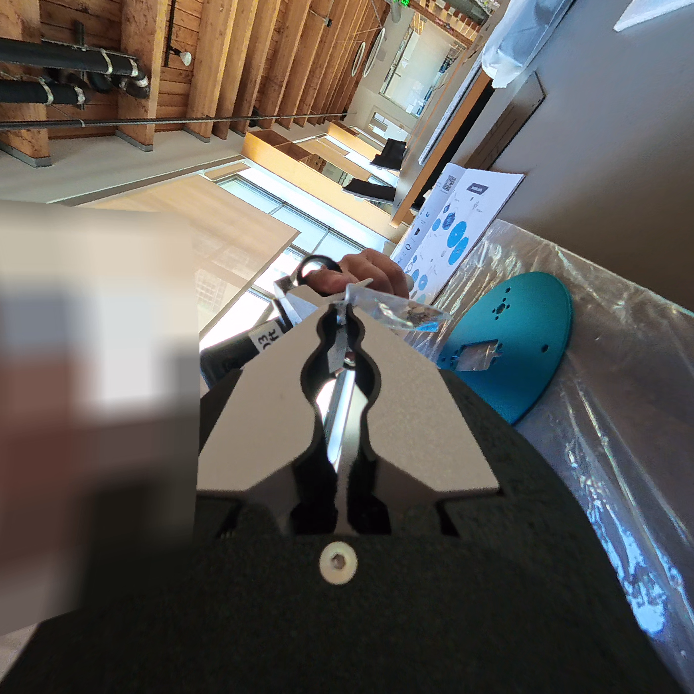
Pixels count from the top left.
Operator: Find out if the teal round plate seen at (513,348) is farther than 0.08 m from the camera
(A) No (B) Yes
Robot: B
Operator: How much farther from the viewer is pixel (135,43) than pixel (581,167)?
(A) 1.833 m (B) 2.572 m
Robot: B
Operator: Could you estimate how far pixel (555,187) is from the camera?
(A) 0.107 m (B) 0.226 m (C) 0.051 m
Robot: B
